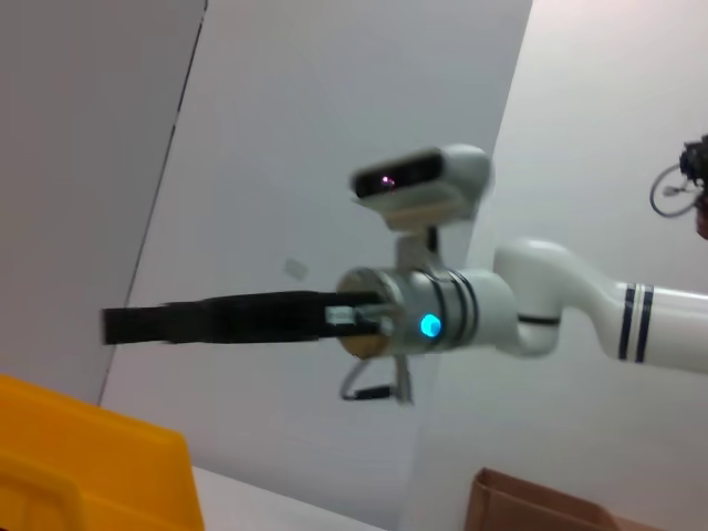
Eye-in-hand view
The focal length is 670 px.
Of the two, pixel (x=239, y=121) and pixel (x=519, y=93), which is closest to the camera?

That would be pixel (x=239, y=121).

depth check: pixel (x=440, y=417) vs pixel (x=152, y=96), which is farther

Pixel (x=440, y=417), by depth.

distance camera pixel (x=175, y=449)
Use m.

About 0.49 metres.

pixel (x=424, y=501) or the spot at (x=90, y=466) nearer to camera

The spot at (x=90, y=466) is closest.

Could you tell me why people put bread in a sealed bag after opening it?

A sealed bag slows the bread from drying out.

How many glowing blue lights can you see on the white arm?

There is one glowing blue light.

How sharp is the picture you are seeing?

Somewhat blurry

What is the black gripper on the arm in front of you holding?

Nothing that I can see

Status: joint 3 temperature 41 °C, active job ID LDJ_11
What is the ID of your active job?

LDJ_11

